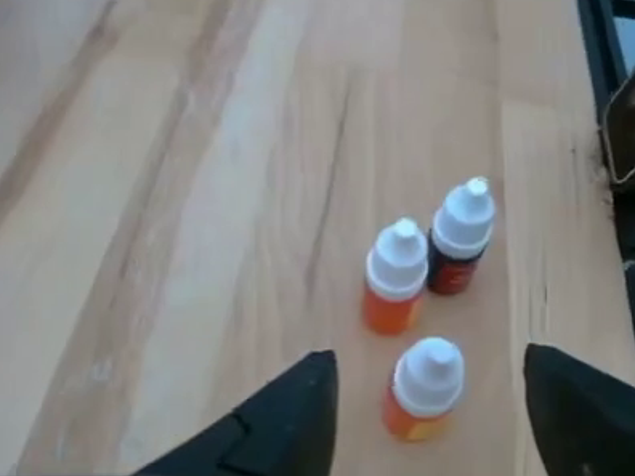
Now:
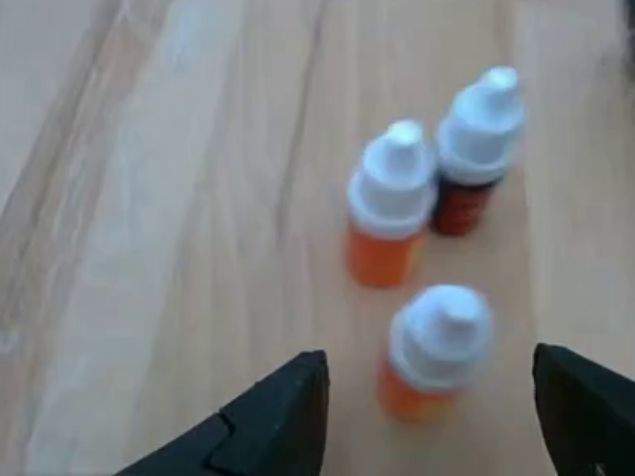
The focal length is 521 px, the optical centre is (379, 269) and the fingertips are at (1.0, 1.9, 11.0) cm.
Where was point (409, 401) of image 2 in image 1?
[406, 423]
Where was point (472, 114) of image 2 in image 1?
[458, 210]
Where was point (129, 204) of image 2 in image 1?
[194, 266]
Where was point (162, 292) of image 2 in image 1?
[220, 336]
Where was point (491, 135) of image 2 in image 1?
[473, 225]
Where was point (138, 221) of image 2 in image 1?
[201, 280]
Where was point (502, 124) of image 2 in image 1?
[482, 216]
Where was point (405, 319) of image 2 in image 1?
[405, 360]
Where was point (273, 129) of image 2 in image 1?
[306, 207]
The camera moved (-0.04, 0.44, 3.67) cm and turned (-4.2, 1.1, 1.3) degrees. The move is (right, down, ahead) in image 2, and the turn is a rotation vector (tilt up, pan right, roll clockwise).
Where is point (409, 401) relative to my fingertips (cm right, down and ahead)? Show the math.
Match in image 1: (406, 423)
Lens distortion: small
With the camera's turn undone = (406, 423) rotated by (4.2, -1.1, -1.3) degrees = (399, 382)
Shift in y = 382 - 401 = -19 px
Pixels from centre = 382 - 269 = 113 px
Depth = (focal length · move down - pixels from centre · move ahead) / shift = (521 · 0.44 - 113 · 3.67) / (-19) = (229.24 - 414.71) / (-19) = -185.47 / (-19) = 9.8 cm
Right of the camera = (x - centre x) · depth / focal length = (409 - 379) · 9.8 / 521 = 0.6 cm
Down from the camera = (y - centre y) · depth / focal length = (401 - 269) · 9.8 / 521 = 2.5 cm
From the fingertips = (right, down, depth) - fingertips = (0.6, 2.5, 9.8) - (1.0, 1.9, 11.0) = (-0.4, 0.6, -1.2) cm
If I closed now, would that point be between the fingertips? yes
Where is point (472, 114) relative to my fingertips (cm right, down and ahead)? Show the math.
Match in image 1: (458, 210)
Lens distortion: small
With the camera's turn undone = (458, 210) rotated by (4.2, -1.1, -1.3) degrees = (447, 169)
Shift in y = 169 - 114 = 55 px
Pixels from centre = 169 - 269 = -100 px
Depth = (focal length · move down - pixels from centre · move ahead) / shift = (521 · 0.44 - (-100) · 3.67) / 55 = (229.24 - (-367)) / 55 = 596.24 / 55 = 10.8 cm
Right of the camera = (x - centre x) · depth / focal length = (472 - 379) · 10.8 / 521 = 1.9 cm
Down from the camera = (y - centre y) · depth / focal length = (114 - 269) · 10.8 / 521 = -3.2 cm
From the fingertips = (right, down, depth) - fingertips = (1.9, -3.2, 10.8) - (1.0, 1.9, 11.0) = (0.9, -5.1, -0.2) cm
If I closed now, would that point be between the fingertips? no
